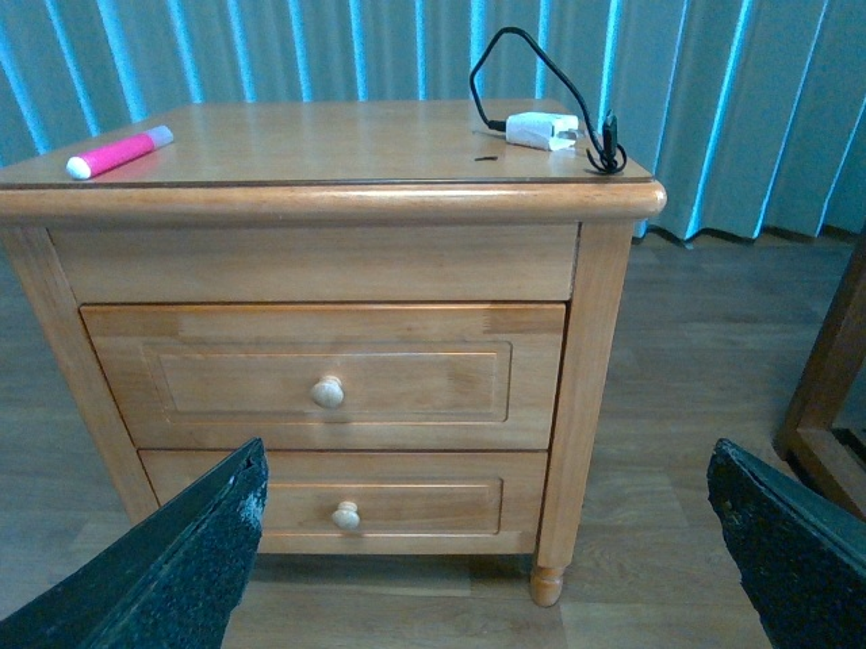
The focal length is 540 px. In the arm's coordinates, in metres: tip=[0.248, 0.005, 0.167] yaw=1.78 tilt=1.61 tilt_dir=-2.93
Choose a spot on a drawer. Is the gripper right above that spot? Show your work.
Drawer: at (217, 379)
Going straight down, the gripper lands: below the picture
Gap right in the picture ≈ -0.193 m
Gap up in the picture ≈ 0.295 m
Picture right, in the arm's axes = (cos(yaw), sin(yaw)) = (cos(1.78), sin(1.78)) = (-0.208, 0.978)
Picture up, in the arm's axes = (-sin(yaw), cos(yaw)) = (-0.978, -0.208)
Move = gap right × picture right + gap up × picture up = -0.193 × (-0.208, 0.978) + 0.295 × (-0.978, -0.208) = (-0.248, -0.250) m
New position = tip + move = (0.248, 0.005) + (-0.248, -0.250) = (0.000, -0.245) m
Length of the move = √((-0.248)² + (-0.250)²) = 0.352 m
Lined up (within 0.02 m)? 0.352 ≥ 0.02, so no
